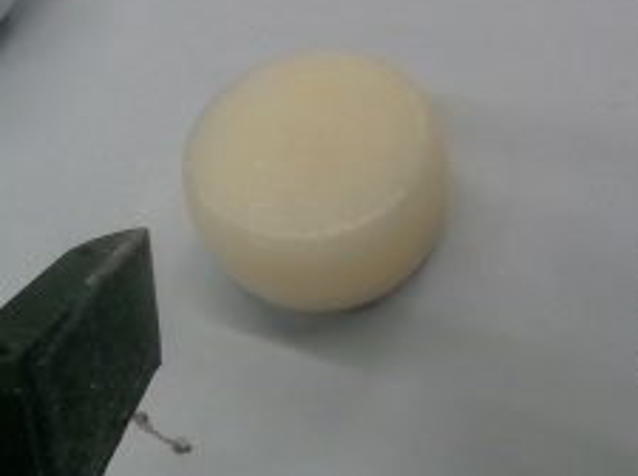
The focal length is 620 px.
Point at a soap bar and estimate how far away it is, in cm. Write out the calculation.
Pixel: (316, 179)
Endpoints: (190, 214), (443, 151)
Span in pixels = sqrt((443 - 190)^2 + (214 - 151)^2) = 261 px
Actual span ≈ 6.2 cm
Distance = focal length * actual span / span in pixels = 620 * 6.2 / 261 = 14.7 cm
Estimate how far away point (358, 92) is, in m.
0.151
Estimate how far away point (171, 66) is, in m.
0.220
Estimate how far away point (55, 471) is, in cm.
6.6
